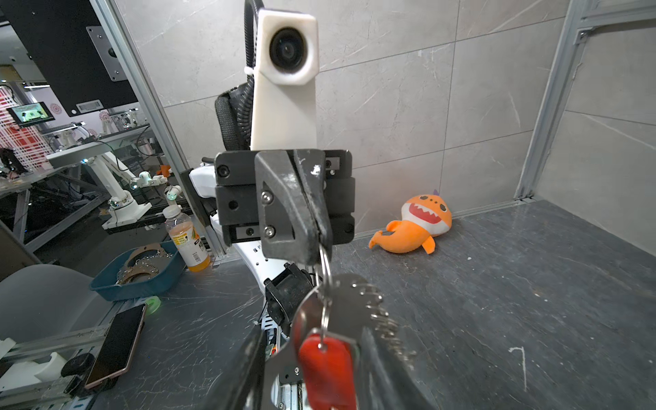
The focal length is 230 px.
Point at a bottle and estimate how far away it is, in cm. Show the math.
Location: (178, 224)
Endpoints: (169, 205), (201, 270)
Span in the image = sqrt((201 - 169)^2 + (270 - 205)^2) = 72 px
True span: about 20.1 cm
Depth = focal length * true span / span in the image = 230 * 20.1 / 72 = 64.2 cm
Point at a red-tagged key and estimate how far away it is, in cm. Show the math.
Location: (331, 365)
Endpoints: (303, 375), (352, 370)
Span in the image = sqrt((352 - 303)^2 + (375 - 370)^2) = 49 px
True span: about 1.9 cm
Depth = focal length * true span / span in the image = 230 * 1.9 / 49 = 8.9 cm
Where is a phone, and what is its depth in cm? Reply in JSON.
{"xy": [112, 360], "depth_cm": 47.5}
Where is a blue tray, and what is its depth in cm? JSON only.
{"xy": [112, 292], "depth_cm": 63.1}
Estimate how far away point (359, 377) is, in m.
0.08
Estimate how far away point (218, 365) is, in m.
0.46
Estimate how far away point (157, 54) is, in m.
0.52
